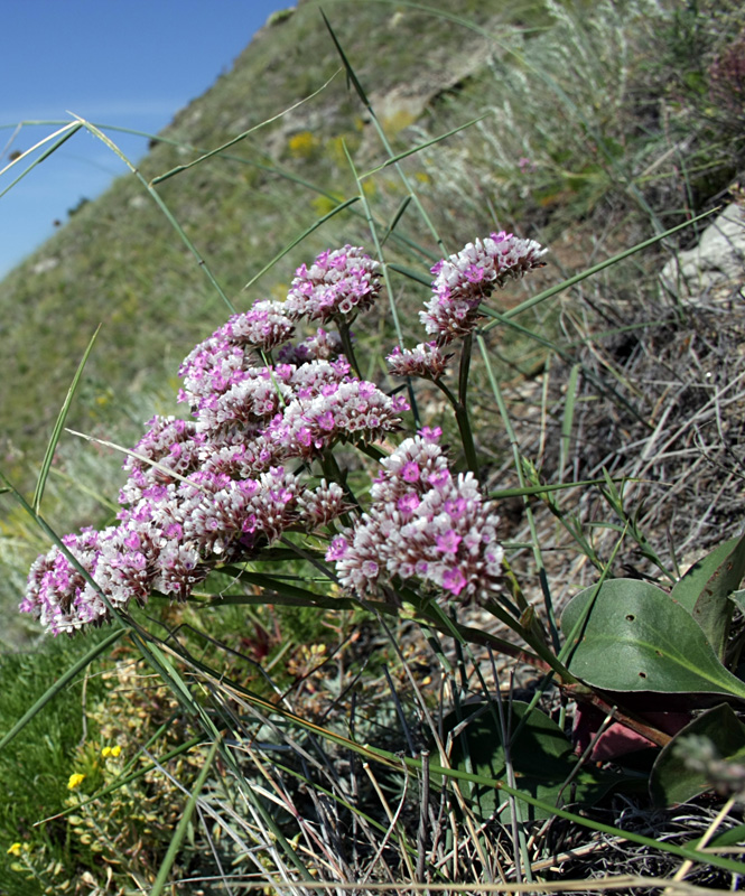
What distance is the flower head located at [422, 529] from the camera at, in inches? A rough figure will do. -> 10 in
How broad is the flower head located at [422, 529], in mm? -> 47 mm
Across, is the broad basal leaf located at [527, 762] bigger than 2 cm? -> Yes
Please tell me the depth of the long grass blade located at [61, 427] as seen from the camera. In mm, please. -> 313 mm
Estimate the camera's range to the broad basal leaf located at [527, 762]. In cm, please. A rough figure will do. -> 33 cm
